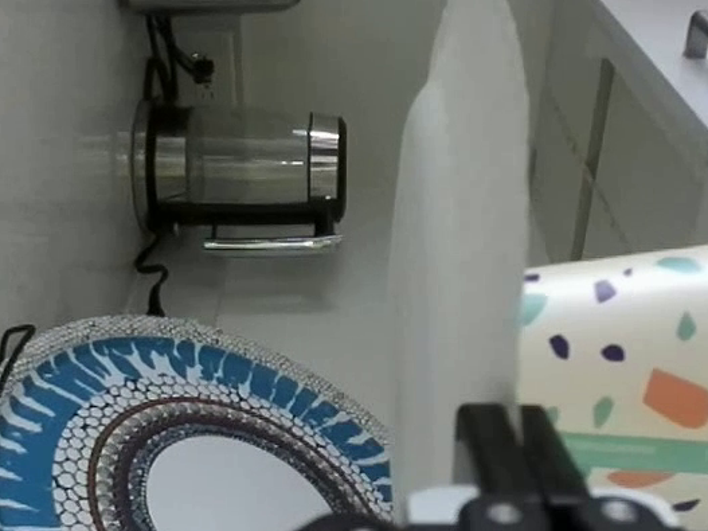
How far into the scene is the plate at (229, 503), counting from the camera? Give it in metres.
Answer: 0.717
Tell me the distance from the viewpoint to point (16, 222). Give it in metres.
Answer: 0.733
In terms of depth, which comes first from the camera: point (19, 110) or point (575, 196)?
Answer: point (19, 110)
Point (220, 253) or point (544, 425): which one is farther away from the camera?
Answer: point (220, 253)
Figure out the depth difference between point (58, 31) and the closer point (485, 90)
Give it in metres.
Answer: 0.659
